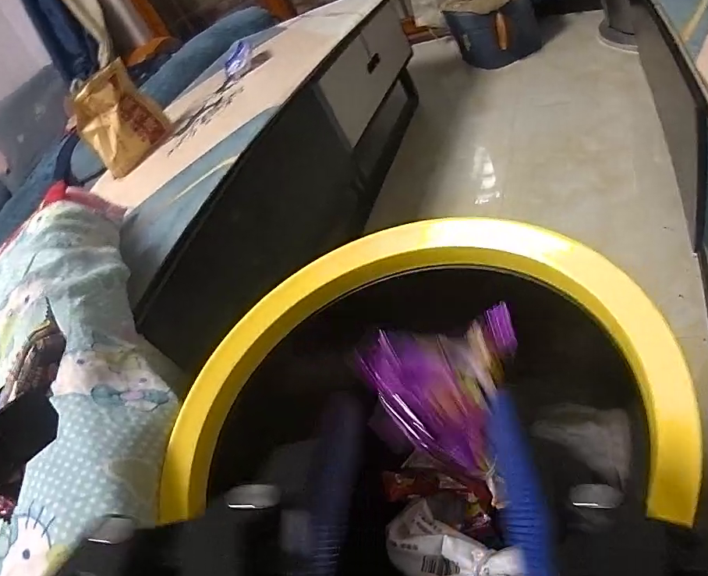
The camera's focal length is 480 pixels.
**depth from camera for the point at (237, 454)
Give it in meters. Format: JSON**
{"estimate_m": 0.277}

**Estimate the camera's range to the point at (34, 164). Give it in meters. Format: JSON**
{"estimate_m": 2.396}

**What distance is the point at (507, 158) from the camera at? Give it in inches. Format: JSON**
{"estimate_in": 44.6}

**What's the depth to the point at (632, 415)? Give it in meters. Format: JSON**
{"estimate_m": 0.191}

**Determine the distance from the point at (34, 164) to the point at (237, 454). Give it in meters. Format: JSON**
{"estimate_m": 2.969}

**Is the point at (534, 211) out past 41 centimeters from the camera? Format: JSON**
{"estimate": true}

